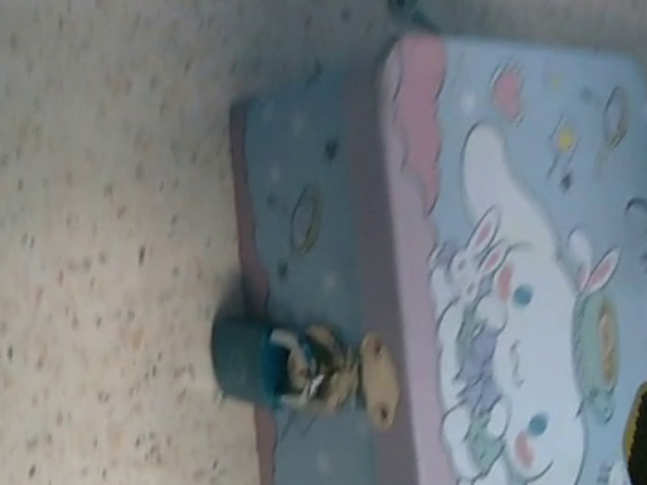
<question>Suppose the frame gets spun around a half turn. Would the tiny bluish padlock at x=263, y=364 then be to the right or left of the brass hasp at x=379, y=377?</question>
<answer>right</answer>
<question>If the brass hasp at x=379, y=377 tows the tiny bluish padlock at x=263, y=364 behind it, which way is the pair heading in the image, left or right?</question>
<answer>right</answer>
